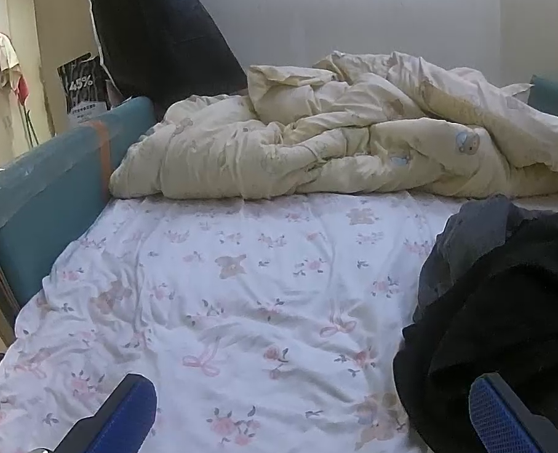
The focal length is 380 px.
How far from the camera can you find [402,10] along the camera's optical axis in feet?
4.433

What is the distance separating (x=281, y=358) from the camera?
41.1 cm

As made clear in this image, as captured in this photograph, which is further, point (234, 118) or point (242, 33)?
point (242, 33)

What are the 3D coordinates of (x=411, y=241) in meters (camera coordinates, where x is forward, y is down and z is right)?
(0.569, 0.022, 0.207)

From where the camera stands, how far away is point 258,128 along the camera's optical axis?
31.67 inches

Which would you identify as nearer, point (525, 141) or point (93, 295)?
point (93, 295)

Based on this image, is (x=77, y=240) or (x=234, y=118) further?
(x=234, y=118)

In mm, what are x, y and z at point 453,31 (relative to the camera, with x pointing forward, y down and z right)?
(1384, -890, 739)

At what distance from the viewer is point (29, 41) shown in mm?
2523

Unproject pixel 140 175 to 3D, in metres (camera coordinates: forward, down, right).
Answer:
(0.815, -0.120, -0.314)

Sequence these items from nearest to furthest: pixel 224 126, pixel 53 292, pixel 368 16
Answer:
pixel 53 292
pixel 224 126
pixel 368 16

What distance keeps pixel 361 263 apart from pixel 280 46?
47.02 inches

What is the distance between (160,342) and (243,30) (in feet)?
4.365

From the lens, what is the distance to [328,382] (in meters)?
0.372

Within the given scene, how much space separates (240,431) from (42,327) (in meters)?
0.332

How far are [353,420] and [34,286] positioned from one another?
0.526 meters

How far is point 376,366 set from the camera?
37.6 cm

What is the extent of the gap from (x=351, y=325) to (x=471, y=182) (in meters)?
0.441

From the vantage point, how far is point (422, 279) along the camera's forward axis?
1.463 feet

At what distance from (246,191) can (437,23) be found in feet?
4.117

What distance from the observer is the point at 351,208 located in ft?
2.370

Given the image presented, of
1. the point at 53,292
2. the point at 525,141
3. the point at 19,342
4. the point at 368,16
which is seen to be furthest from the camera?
the point at 368,16

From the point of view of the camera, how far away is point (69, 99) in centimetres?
132.7
